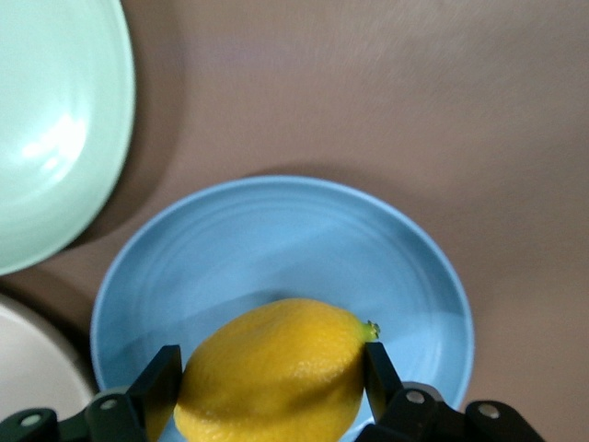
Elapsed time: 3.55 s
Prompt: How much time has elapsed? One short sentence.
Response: The elapsed time is 3.55 s.

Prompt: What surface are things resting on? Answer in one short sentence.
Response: Things are resting on a plain brownish surface.

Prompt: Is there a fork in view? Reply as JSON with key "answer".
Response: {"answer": "no"}

Prompt: Note to self: check how much farther the spot at pixel (404, 222) is from the camera than the lemon at (271, 374). Tell me briefly.
Response: Looks like 0.04 m.

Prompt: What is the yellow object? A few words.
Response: A lemon

